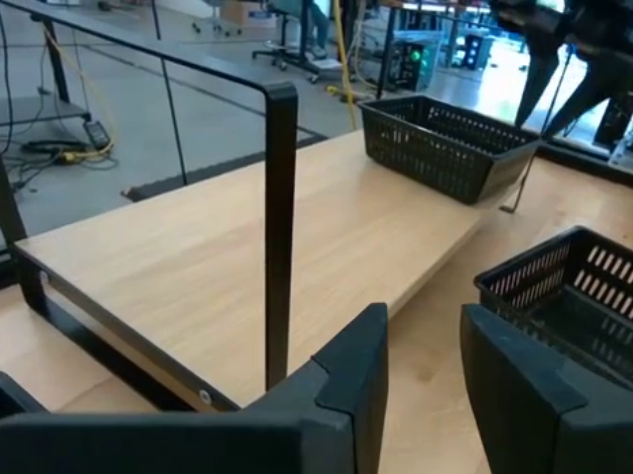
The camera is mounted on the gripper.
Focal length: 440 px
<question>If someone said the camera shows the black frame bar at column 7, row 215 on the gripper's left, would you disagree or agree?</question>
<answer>Agree.</answer>
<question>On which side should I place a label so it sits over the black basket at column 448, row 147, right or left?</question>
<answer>Right.</answer>
